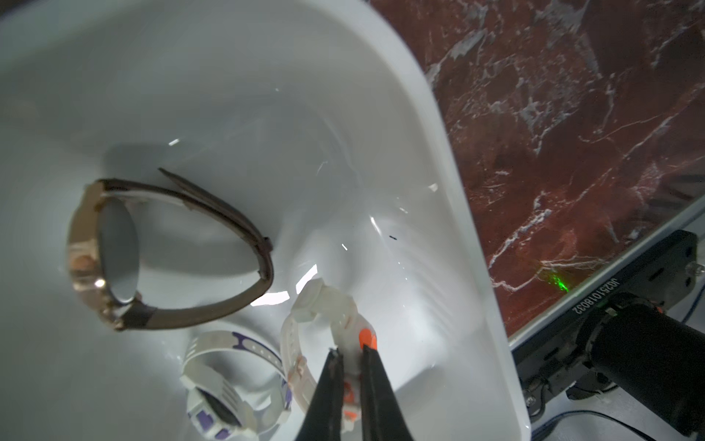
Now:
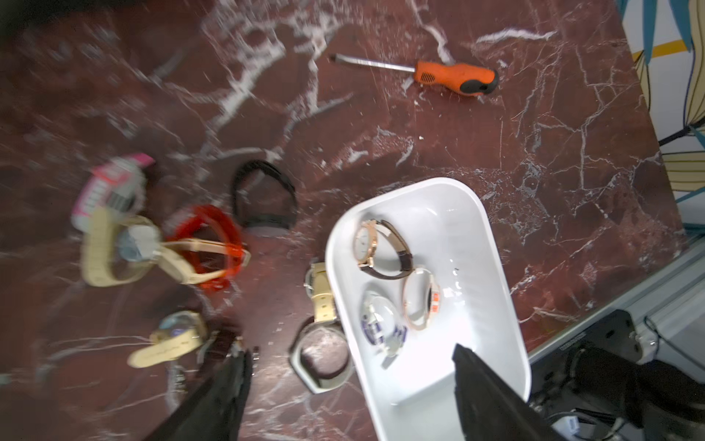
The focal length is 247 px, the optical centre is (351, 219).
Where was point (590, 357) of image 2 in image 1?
[624, 326]
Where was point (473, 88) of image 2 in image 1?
out of view
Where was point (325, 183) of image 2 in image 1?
out of view
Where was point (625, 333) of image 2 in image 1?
[680, 266]
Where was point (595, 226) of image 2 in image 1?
[687, 84]
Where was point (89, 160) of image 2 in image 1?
out of view
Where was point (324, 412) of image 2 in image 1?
out of view
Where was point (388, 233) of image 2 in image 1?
[182, 204]
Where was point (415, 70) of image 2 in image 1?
out of view
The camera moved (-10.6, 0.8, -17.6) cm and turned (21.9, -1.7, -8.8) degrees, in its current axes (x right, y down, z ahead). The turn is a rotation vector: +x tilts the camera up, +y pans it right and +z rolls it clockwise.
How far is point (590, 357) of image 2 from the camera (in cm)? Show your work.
Same point in image 1: (624, 326)
Lens distortion: small, but non-square pixels can throw off triangulation
Depth ≈ 31.5 cm
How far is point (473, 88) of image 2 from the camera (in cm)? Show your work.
Same point in image 1: out of view, so can't triangulate
Depth ≈ 29.3 cm
